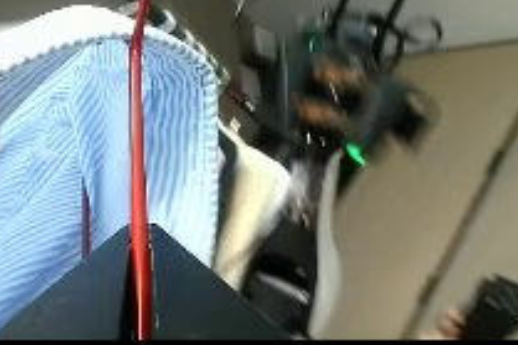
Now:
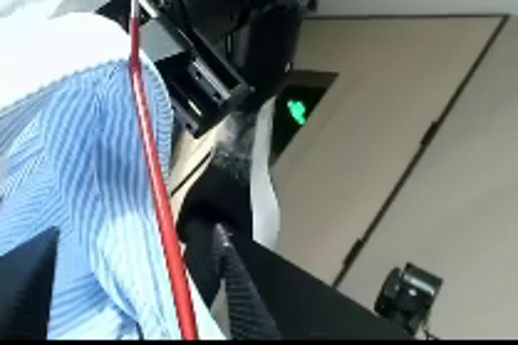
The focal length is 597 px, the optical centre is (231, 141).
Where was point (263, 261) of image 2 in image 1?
on the gripper
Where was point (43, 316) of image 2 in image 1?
on the gripper
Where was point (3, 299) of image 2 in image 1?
on the gripper
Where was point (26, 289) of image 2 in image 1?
on the gripper
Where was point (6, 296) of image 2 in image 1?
on the gripper
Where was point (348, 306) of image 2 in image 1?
on the gripper
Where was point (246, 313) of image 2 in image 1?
on the gripper
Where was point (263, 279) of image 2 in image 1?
on the gripper
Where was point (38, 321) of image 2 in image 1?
on the gripper
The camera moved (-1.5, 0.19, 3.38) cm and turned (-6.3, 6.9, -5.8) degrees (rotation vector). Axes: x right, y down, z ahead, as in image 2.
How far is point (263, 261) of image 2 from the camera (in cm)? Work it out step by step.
Match in image 1: it moves with the camera, so can't triangulate
Depth ≈ 13.5 cm
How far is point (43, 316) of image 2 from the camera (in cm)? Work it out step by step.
Match in image 1: it moves with the camera, so can't triangulate
Depth ≈ 14.3 cm
